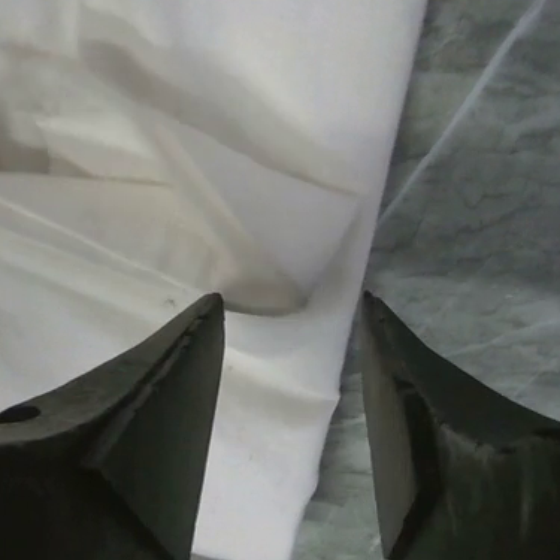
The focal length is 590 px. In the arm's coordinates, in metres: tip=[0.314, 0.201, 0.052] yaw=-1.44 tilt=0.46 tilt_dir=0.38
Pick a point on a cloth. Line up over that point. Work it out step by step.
Cloth: at (111, 99)
Going straight down, the gripper lands at: (305, 258)
Error right in the picture ≈ -0.055 m
Error up in the picture ≈ 0.046 m
Picture right, in the arm's axes = (cos(yaw), sin(yaw)) = (cos(-1.44), sin(-1.44)) = (0.130, -0.991)
Picture up, in the arm's axes = (-sin(yaw), cos(yaw)) = (0.991, 0.130)
Move = error right * picture right + error up * picture up = -0.055 * (0.130, -0.991) + 0.046 * (0.991, 0.130) = (0.038, 0.060) m
Goal = tip + move = (0.314, 0.201) + (0.038, 0.060) = (0.352, 0.261) m
Length of the move = sqrt(0.038^2 + 0.060^2) = 0.071 m
Lined up already (within 0.02 m)? 0.071 >= 0.02, so no
